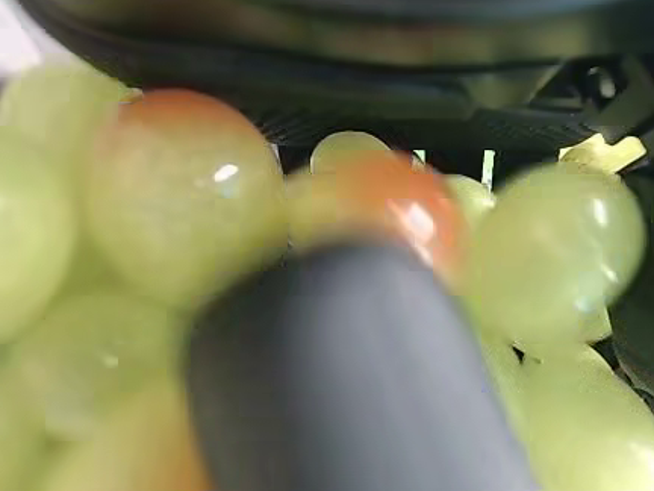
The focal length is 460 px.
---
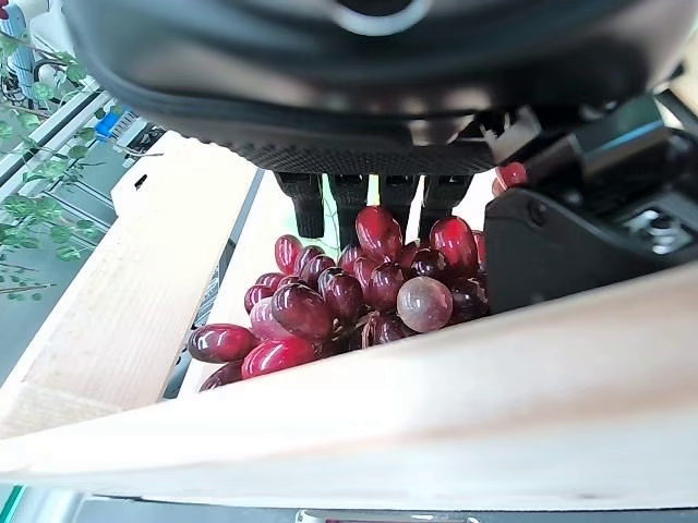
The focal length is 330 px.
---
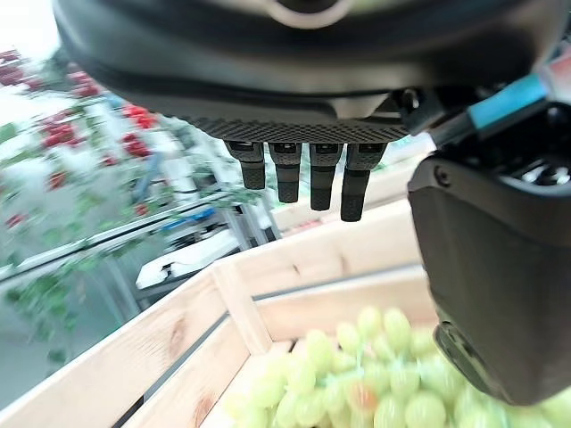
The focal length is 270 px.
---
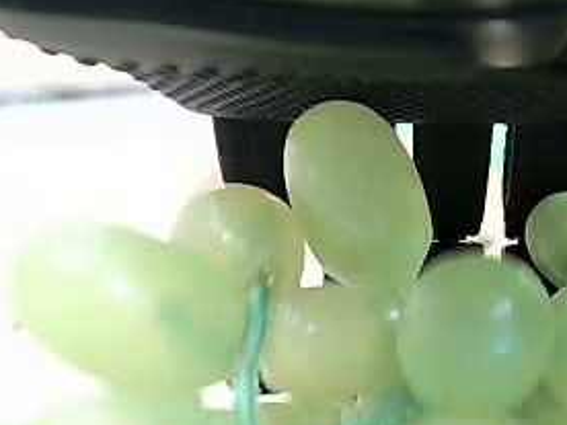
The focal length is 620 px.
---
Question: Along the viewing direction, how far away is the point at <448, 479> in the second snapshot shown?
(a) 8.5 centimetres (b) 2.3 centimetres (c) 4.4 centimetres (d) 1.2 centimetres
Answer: a

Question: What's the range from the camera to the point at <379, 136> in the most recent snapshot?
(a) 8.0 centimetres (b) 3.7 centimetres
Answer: a

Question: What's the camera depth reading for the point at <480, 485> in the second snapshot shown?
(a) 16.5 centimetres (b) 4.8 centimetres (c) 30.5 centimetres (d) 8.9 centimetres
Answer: d

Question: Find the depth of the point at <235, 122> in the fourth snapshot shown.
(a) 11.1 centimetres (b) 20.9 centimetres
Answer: a

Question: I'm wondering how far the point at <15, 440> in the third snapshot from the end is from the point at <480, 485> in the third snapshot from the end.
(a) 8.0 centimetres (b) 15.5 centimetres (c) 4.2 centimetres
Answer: b

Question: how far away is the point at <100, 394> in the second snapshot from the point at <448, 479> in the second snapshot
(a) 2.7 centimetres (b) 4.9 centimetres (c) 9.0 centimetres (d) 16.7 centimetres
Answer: d

